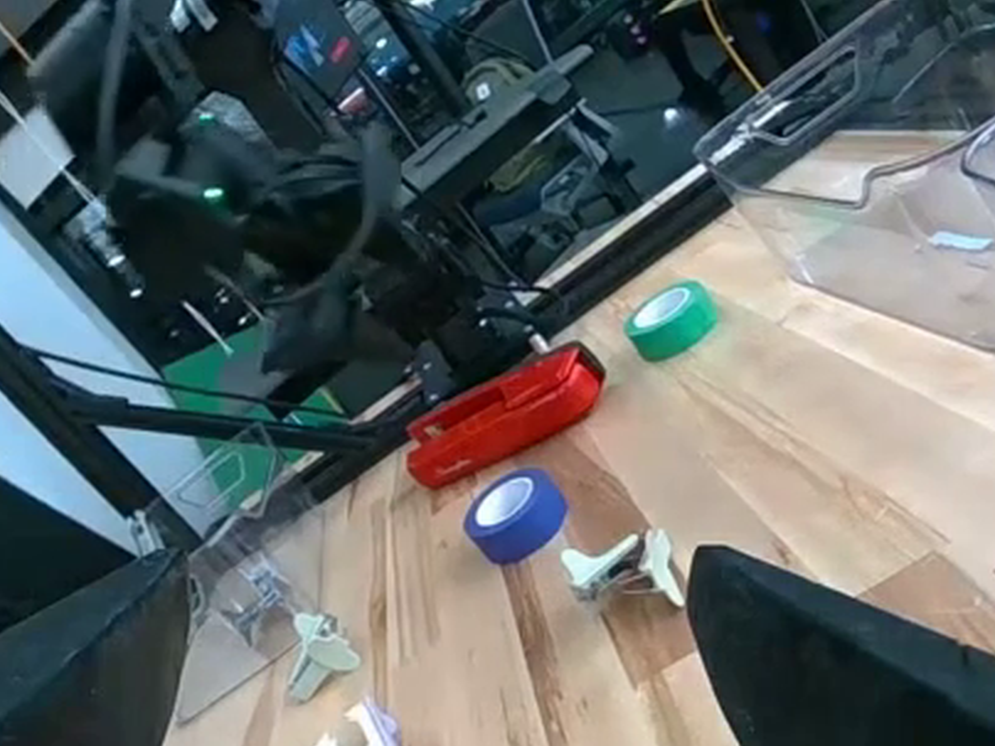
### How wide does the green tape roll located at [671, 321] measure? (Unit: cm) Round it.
6 centimetres

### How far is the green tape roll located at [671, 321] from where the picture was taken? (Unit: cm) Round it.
55 centimetres

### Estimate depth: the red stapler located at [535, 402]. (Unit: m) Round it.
0.58 metres

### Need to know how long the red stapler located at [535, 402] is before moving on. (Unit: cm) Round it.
17 centimetres

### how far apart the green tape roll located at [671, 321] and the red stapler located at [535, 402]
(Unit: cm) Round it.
11 centimetres

